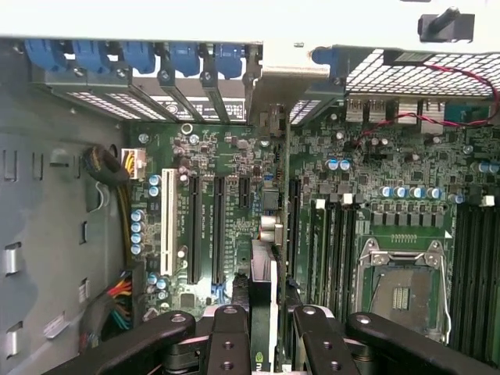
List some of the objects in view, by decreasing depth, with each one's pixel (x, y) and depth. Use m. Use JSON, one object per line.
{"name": "blue plastic clip", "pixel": [219, 291], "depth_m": 0.257}
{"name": "green computer motherboard", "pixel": [400, 223], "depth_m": 0.251}
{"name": "black cable bundle", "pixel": [96, 314], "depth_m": 0.199}
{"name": "black cable bundle", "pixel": [99, 162], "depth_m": 0.192}
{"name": "blue plastic clip", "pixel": [228, 62], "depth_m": 0.133}
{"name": "blue plastic clip", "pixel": [48, 55], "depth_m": 0.132}
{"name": "blue plastic clip", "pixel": [140, 55], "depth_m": 0.132}
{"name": "blue plastic clip", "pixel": [91, 55], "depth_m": 0.131}
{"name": "blue plastic clip", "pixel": [184, 58], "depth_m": 0.131}
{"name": "blue plastic clip", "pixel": [325, 56], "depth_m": 0.129}

